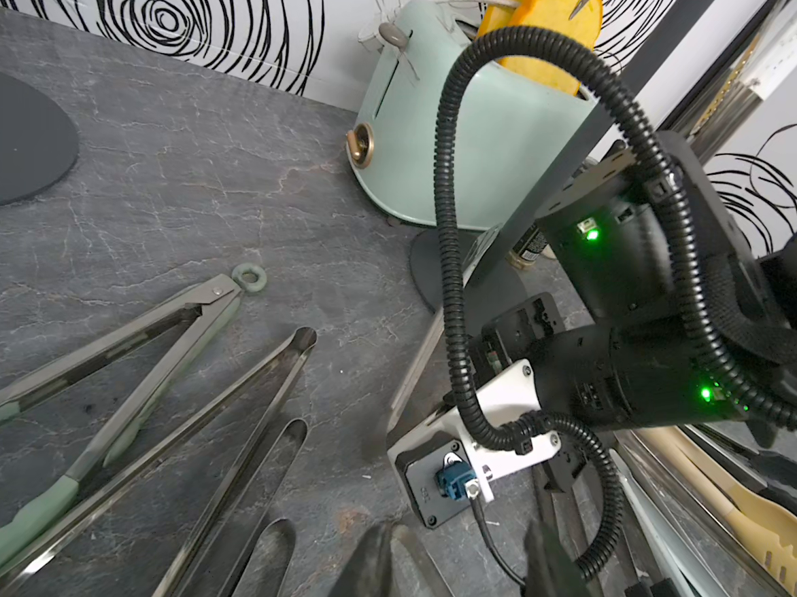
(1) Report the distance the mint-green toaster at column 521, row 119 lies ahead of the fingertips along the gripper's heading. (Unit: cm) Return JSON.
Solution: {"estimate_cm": 36.1}
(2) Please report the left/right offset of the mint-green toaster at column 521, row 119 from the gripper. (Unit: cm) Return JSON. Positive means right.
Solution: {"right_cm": 5.9}
